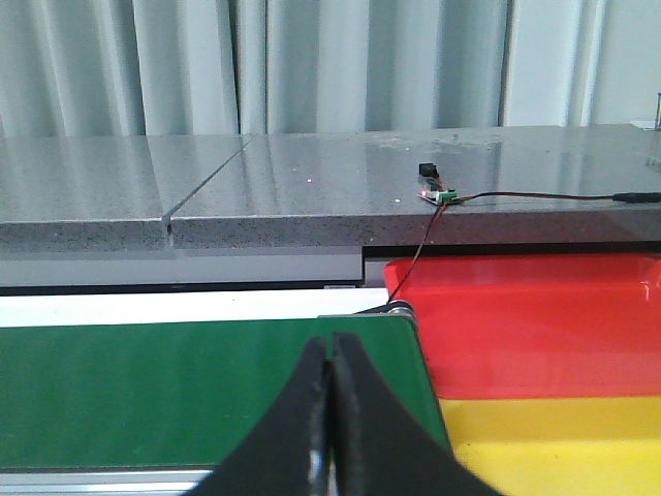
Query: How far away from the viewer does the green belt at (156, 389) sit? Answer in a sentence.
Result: The green belt at (156, 389) has a depth from the camera of 32.6 cm.
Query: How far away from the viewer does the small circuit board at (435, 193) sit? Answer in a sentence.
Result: The small circuit board at (435, 193) has a depth from the camera of 59.1 cm.
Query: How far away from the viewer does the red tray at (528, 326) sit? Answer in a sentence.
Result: The red tray at (528, 326) has a depth from the camera of 51.5 cm.
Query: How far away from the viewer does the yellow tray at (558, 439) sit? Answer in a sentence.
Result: The yellow tray at (558, 439) has a depth from the camera of 35.8 cm.
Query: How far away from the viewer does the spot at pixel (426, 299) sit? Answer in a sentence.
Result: The spot at pixel (426, 299) has a depth from the camera of 57.2 cm.
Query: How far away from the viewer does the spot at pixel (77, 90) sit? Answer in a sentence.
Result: The spot at pixel (77, 90) has a depth from the camera of 120.3 cm.
